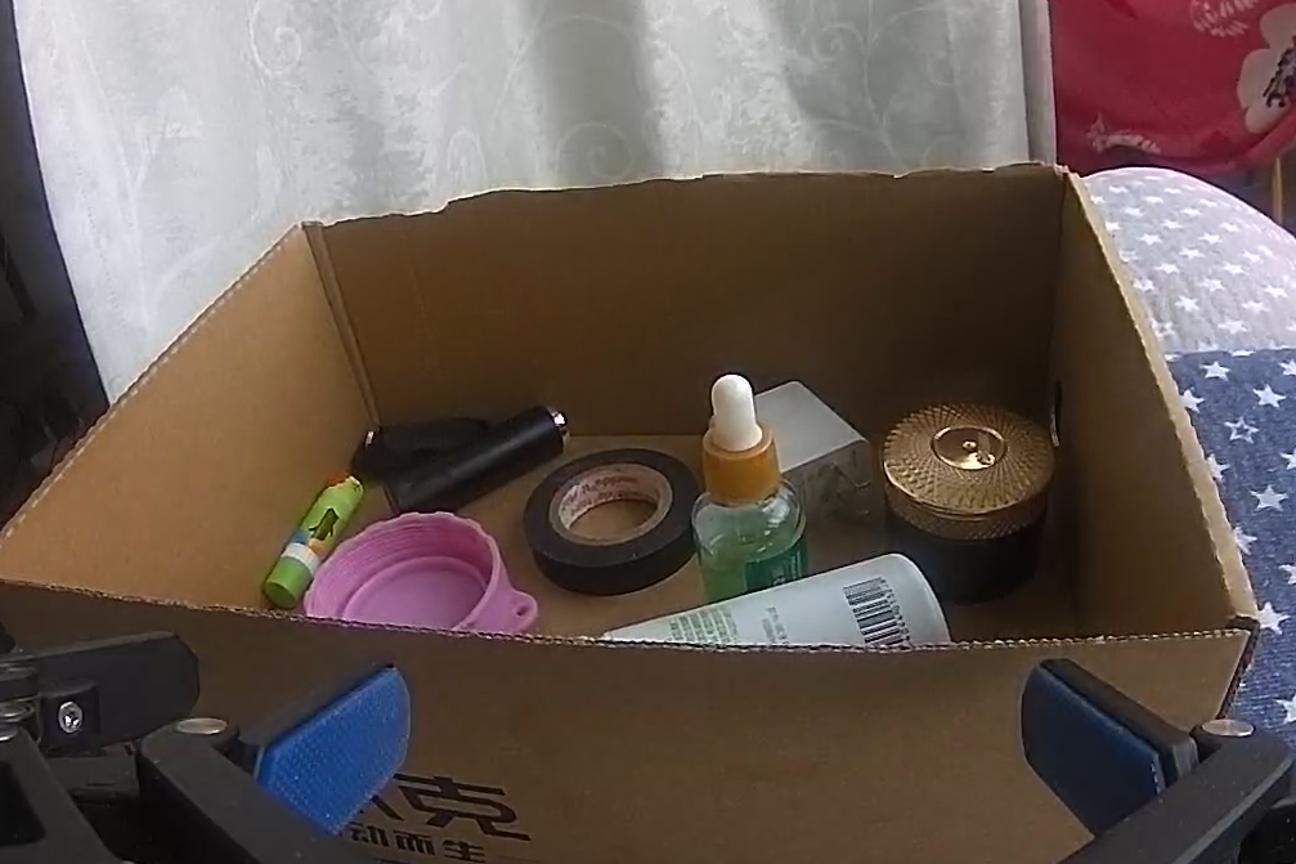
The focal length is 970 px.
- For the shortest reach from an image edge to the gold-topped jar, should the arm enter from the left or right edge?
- Right
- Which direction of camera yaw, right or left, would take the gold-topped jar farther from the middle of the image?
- Left
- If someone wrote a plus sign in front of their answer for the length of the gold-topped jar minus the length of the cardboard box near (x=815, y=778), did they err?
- Yes
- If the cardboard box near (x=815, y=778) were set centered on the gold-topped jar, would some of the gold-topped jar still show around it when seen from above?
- No
